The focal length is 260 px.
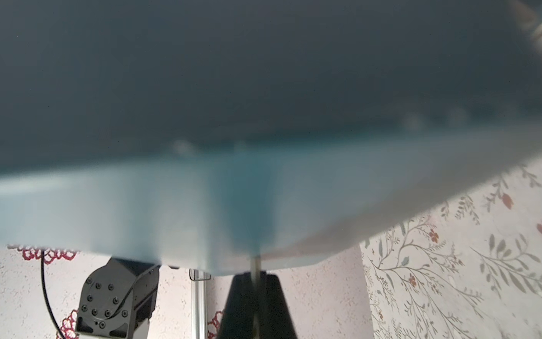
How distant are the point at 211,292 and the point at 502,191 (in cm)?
59.3

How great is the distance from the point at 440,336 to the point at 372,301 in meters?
0.21

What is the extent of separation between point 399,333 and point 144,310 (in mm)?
371

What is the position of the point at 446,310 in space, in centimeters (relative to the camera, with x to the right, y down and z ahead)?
(18.7, 13.9, 30.4)

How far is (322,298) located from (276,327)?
0.63 m

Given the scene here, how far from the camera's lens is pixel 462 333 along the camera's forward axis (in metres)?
0.28

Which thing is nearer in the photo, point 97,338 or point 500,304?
point 500,304

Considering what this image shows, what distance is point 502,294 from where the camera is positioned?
22.9 centimetres

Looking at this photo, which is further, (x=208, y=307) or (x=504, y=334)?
(x=208, y=307)

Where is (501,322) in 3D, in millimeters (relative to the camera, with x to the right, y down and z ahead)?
(187, 115, 235)

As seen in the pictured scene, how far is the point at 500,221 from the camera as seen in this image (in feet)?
0.72

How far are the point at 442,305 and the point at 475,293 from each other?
2.45 inches

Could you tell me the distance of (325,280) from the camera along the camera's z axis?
652mm

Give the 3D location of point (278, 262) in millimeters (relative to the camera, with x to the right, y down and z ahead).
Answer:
(3, 36, 113)

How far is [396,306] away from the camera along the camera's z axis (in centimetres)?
43.1

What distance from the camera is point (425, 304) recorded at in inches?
13.63

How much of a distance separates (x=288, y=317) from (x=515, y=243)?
0.726 ft

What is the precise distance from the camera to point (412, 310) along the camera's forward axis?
381 millimetres

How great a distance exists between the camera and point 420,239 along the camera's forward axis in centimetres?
33.8

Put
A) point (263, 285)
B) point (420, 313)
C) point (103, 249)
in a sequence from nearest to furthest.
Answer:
1. point (103, 249)
2. point (263, 285)
3. point (420, 313)

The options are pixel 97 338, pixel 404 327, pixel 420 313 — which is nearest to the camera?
pixel 97 338

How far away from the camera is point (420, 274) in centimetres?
34.7

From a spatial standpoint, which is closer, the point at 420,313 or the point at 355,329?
the point at 420,313
